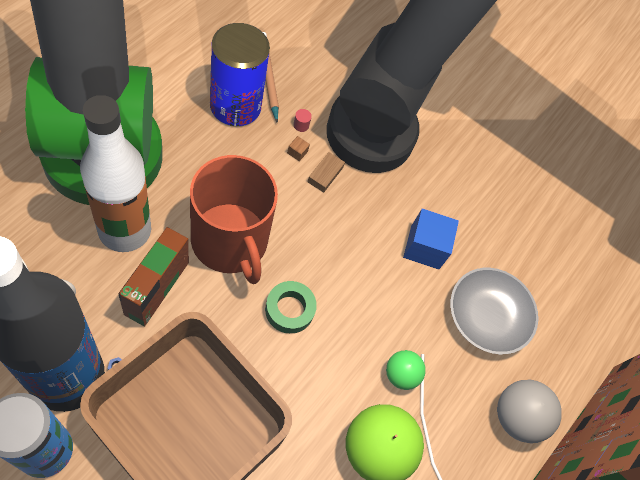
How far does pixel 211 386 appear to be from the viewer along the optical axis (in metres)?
0.746

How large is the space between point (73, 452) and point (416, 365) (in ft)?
1.181

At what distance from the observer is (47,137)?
2.368 ft

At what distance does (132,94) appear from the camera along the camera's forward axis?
72.1 cm

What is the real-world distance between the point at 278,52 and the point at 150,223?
31.4 centimetres

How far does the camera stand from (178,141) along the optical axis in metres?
0.872

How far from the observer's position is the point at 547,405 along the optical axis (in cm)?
72.9

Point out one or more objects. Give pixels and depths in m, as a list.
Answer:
- can [238, 73]: 0.796 m
- box [154, 276]: 0.721 m

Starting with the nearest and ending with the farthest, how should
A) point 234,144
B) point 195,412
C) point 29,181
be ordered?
point 195,412 < point 29,181 < point 234,144

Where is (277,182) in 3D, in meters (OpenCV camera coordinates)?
(-0.052, -0.071, 0.869)

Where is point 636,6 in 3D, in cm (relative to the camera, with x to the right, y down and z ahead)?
(49.9, -36.8, 111.1)

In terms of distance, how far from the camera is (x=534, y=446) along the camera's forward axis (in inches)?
30.58

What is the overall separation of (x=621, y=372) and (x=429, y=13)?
0.448 m

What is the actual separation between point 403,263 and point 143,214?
12.21 inches

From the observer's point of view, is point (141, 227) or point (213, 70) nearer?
point (141, 227)

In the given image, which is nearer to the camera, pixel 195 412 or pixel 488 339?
pixel 195 412

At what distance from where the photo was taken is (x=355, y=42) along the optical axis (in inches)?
38.84

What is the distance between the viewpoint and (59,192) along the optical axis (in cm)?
81.7
